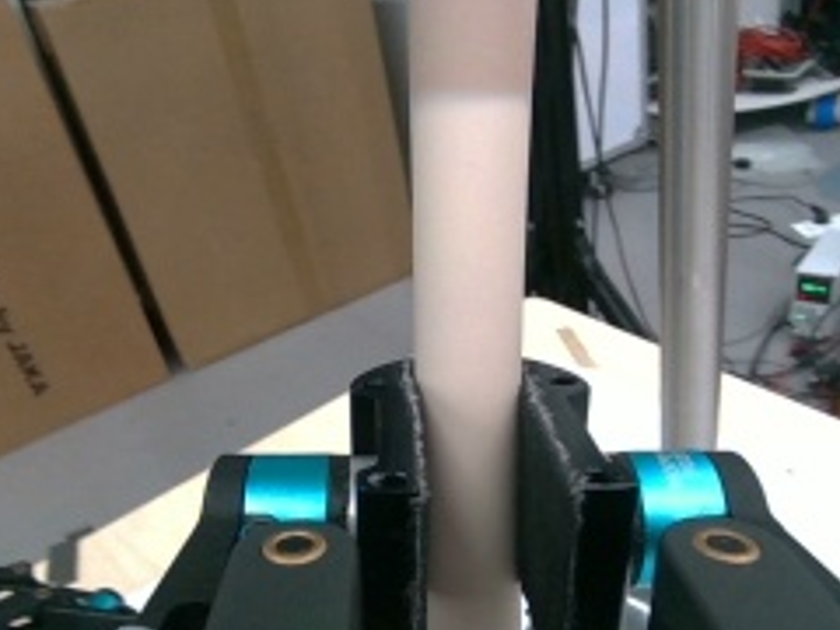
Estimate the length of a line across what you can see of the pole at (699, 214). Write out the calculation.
Actual span ≈ 1.7 cm
Opposite edges: (658, 215), (724, 214)
Span in pixels = √((724 − 658)² + (215 − 214)²) = 66 px
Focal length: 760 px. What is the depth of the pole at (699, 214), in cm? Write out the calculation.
Depth = focal length × actual span / span in pixels = 760 × 1.7 / 66 = 19.6 cm
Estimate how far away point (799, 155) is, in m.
2.335
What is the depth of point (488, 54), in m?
0.085
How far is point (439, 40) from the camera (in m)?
0.086
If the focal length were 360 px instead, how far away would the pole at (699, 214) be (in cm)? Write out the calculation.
Depth = focal length × actual span / span in pixels = 360 × 1.7 / 66 = 9.3 cm
